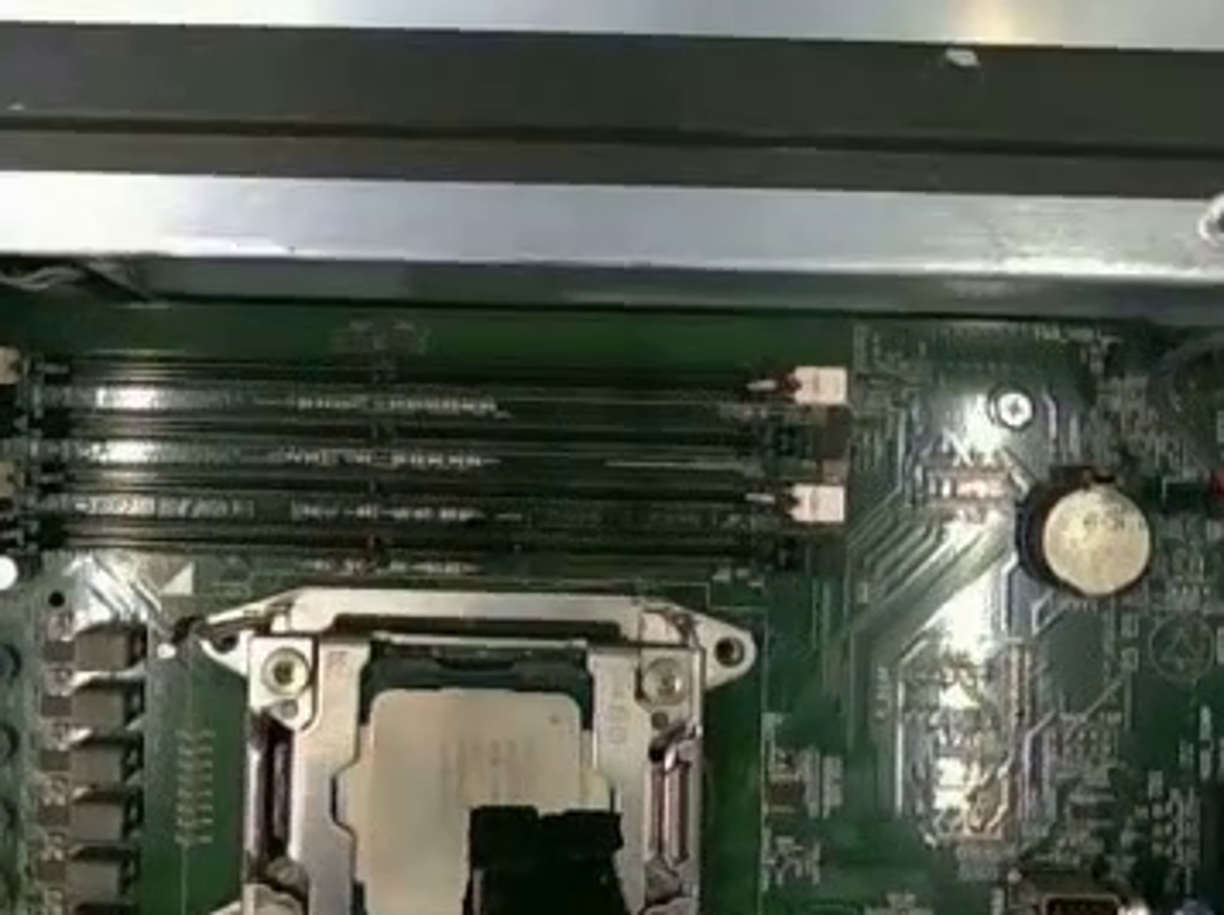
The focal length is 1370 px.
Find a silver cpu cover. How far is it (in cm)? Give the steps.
Location: (402, 707)
Endpoints: (248, 781), (697, 791)
Apparent size = √((697 − 248)² + (791 − 781)²) = 449 px
True size ≈ 8.2 cm
Depth = focal length × true size / apparent size = 1370 × 8.2 / 449 = 25.0 cm
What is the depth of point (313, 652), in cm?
24.9
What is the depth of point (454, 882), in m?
0.243
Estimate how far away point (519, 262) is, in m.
0.108
